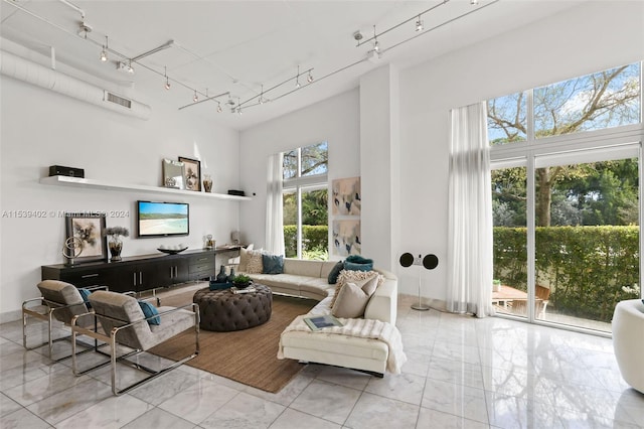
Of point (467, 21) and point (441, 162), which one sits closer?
point (467, 21)

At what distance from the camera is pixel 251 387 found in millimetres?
2754

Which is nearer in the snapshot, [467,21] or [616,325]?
[616,325]

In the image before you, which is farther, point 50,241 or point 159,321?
point 50,241

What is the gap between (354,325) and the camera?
3.00m

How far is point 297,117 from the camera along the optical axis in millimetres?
7266

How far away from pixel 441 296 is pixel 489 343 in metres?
1.54

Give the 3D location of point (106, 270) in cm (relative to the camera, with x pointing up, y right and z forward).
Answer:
(-94, -361, 499)

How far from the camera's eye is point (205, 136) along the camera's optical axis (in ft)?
24.8

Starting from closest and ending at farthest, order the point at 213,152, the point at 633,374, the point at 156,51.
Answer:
1. the point at 633,374
2. the point at 156,51
3. the point at 213,152

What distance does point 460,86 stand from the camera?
5043mm

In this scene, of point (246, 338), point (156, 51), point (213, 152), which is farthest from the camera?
point (213, 152)

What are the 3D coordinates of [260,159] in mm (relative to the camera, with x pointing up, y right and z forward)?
(1479, -1669, 8031)

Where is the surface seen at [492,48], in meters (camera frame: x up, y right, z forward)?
(2.64, 2.72, 4.74)

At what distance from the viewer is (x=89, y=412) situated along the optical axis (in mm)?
2391

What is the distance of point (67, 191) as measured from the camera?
5125 millimetres

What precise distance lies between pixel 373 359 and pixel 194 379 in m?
1.74

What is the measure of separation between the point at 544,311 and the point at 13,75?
8.37 metres

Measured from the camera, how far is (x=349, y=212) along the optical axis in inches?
245

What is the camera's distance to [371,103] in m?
5.63

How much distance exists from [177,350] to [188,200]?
4.44 metres

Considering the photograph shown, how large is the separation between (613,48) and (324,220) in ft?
17.4

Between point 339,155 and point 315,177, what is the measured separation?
2.76 feet
